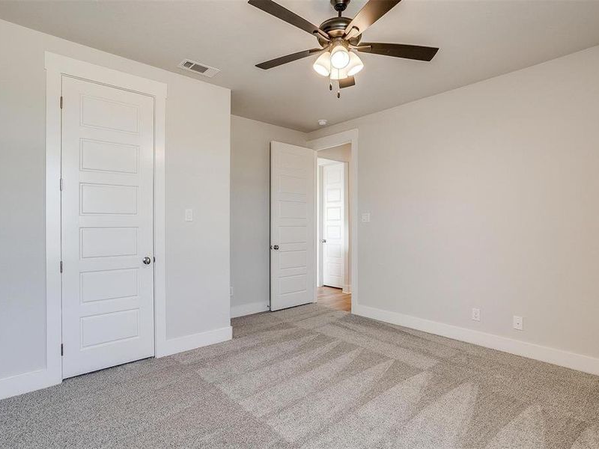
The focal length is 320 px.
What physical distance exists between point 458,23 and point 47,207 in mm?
3301

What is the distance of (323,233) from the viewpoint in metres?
6.42

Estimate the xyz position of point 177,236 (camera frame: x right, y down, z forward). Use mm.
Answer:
(-1173, 119, 3066)

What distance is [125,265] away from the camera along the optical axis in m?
2.78

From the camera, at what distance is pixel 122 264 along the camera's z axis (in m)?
2.77

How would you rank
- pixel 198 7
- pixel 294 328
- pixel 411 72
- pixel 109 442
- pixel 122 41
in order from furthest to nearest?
pixel 294 328 > pixel 411 72 > pixel 122 41 > pixel 198 7 > pixel 109 442

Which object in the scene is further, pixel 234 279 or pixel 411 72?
pixel 234 279

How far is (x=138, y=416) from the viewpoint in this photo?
6.70 feet

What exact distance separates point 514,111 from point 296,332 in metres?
3.13

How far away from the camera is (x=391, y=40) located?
8.16ft

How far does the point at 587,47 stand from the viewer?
8.66 feet

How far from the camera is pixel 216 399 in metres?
2.24

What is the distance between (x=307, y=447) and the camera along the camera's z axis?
1773mm

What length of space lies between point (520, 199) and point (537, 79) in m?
1.08

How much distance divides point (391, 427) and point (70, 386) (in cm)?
233

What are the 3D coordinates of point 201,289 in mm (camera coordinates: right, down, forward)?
(-994, 654, 3234)

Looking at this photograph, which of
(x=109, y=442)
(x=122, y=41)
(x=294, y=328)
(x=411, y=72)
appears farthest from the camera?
(x=294, y=328)

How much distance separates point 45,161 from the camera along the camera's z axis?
242cm

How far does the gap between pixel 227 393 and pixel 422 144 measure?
3.24 metres

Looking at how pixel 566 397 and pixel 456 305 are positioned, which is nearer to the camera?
pixel 566 397

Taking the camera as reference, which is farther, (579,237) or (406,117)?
(406,117)

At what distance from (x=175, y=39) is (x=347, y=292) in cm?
467

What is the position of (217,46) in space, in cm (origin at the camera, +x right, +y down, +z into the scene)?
(-66, -144, 260)
